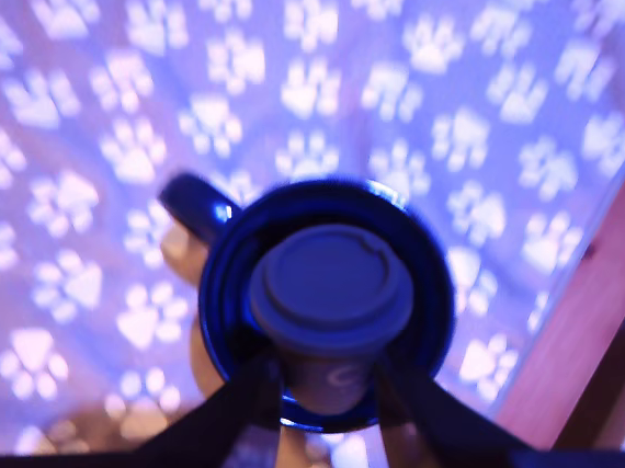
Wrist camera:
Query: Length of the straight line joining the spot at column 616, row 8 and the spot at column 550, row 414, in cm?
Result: about 22.7 centimetres
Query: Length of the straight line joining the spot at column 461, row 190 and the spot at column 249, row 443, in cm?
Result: about 20.7 centimetres
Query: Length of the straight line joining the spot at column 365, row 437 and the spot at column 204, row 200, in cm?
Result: about 13.9 centimetres
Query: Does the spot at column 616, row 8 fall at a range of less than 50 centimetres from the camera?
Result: yes
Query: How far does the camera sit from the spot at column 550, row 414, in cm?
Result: about 24.6 centimetres
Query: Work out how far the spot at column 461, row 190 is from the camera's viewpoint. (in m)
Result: about 0.265 metres
